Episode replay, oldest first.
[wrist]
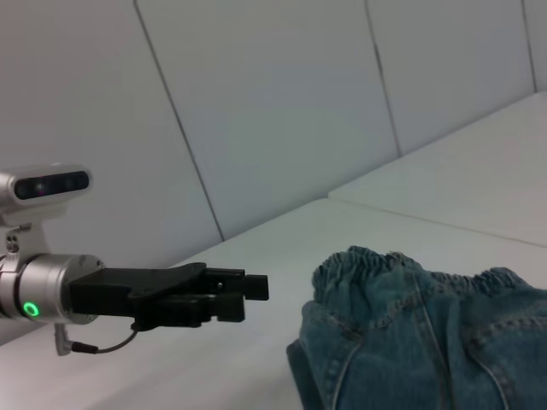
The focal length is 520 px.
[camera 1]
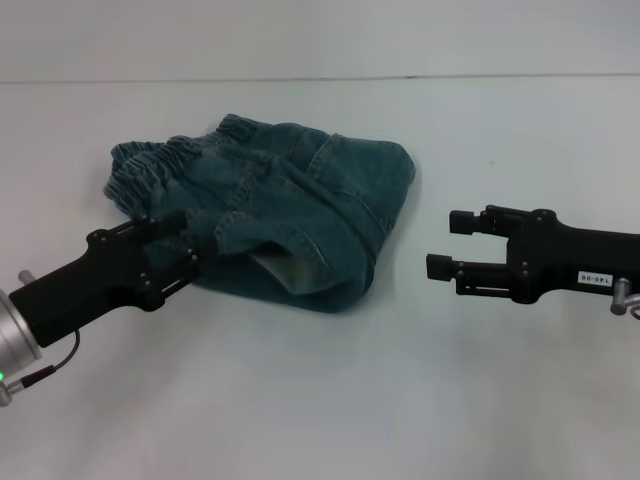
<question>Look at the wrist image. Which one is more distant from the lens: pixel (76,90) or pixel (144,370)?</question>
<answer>pixel (76,90)</answer>
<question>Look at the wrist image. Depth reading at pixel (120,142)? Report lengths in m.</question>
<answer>~0.774 meters</answer>
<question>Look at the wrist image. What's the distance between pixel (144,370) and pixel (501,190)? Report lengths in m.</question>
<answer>~0.515 meters</answer>
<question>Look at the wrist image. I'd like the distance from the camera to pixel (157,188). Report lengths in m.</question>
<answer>~0.813 meters</answer>
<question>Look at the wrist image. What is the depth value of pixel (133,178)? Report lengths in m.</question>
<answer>~0.794 meters</answer>
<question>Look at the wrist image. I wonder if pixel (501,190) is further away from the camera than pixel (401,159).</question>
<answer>no</answer>
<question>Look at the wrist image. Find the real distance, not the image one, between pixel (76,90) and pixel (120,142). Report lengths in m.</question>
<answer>~0.092 meters</answer>
